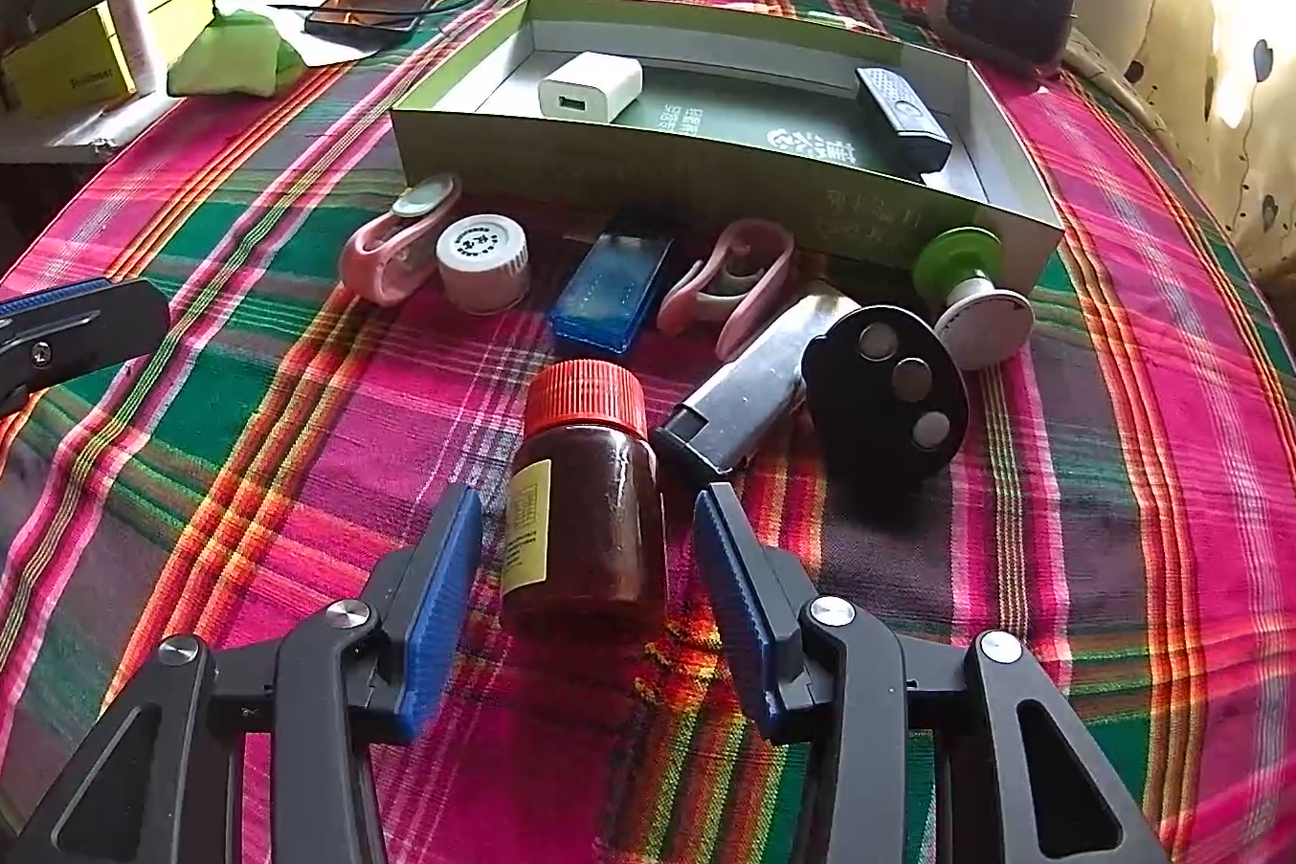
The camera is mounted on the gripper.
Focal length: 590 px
Find the distance between the black remote at (903,115) and the green box at (491,146). No need to be exact. Write numbers in words.
Seventeen centimetres.
dist the white charger at (592,86) to the brown bottle at (584,505)? No need to be exact. Write numbers in words.
Eighteen centimetres.
Depth of the white charger from the viewer? No need to be exact. Write numbers in words.
Twenty-three centimetres.
Work out how far the green box is from the camera's viewpoint. No need to be exact. Write numbers in words.
Nineteen centimetres.
Tell me the distance from the viewpoint to the brown bottle. No need to be exact. Write numbers in words.
Ten centimetres.
What's the minimum gripper opening that fits around the brown bottle? No need to be exact. Write numbers in words.
Three centimetres.
What's the depth to the black remote? No need to be exact. Write numbers in words.
Twenty-one centimetres.
